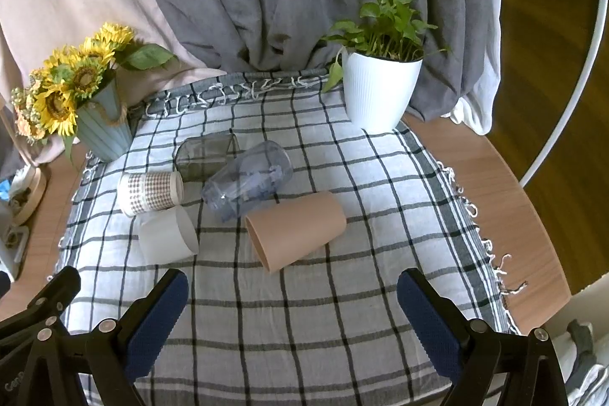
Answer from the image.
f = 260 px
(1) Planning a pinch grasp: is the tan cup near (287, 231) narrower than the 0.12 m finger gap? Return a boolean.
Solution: True
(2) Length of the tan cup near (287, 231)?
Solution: Approximately 0.122 m
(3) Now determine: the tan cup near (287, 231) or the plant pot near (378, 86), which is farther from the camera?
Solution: The plant pot
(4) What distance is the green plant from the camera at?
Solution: Approximately 0.338 m
